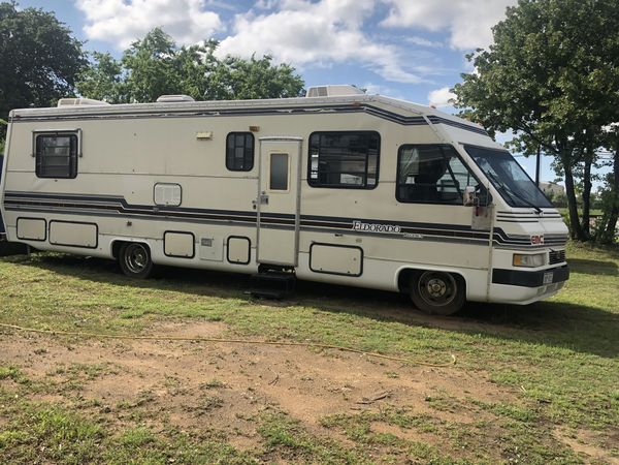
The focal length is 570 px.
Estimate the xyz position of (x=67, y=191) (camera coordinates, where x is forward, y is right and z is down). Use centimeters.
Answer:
(972, -409, -69)

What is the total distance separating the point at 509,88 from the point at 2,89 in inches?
1006

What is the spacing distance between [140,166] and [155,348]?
13.8 feet

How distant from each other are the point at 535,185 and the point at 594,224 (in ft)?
38.8

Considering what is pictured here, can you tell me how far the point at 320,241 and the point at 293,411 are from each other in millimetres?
3837

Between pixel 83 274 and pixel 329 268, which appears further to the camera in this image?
pixel 83 274

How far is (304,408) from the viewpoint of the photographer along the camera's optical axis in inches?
171

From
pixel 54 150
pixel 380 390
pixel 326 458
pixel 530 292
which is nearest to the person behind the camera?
pixel 326 458

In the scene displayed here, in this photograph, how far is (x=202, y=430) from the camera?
12.7 feet

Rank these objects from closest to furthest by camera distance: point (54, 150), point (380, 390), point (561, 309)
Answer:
point (380, 390), point (561, 309), point (54, 150)

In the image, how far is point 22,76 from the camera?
103 feet

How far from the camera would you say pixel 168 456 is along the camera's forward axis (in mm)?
3502

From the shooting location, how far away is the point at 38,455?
3430 millimetres

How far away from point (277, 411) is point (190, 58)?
22001 mm

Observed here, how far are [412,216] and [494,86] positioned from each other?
10941mm

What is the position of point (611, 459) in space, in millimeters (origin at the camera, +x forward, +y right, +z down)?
(3738, 1962, 1473)

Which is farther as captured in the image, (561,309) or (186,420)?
(561,309)

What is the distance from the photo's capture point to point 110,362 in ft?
17.1

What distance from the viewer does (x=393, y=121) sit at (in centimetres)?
743

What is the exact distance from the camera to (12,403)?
4129 mm

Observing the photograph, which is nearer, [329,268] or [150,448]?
[150,448]

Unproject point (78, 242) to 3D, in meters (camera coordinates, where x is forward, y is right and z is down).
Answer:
(9.67, -3.88, 0.16)

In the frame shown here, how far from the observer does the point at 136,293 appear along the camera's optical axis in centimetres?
833
